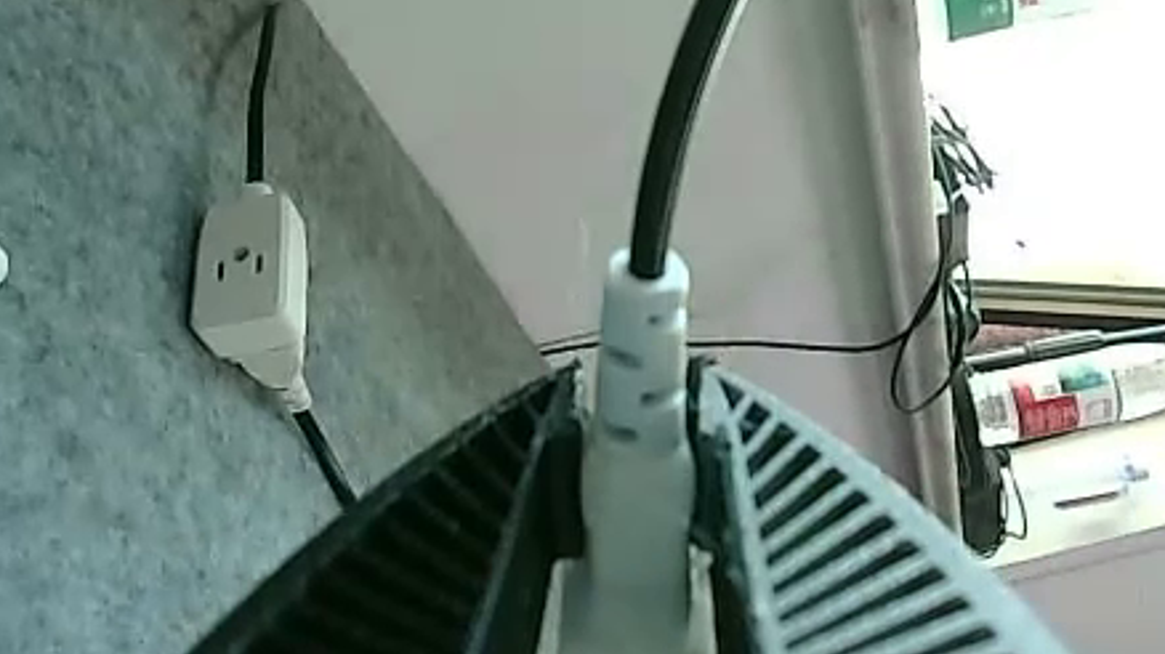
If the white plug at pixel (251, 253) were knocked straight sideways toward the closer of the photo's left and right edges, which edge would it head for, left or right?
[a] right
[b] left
[b] left
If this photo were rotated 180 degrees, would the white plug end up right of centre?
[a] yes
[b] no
[a] yes
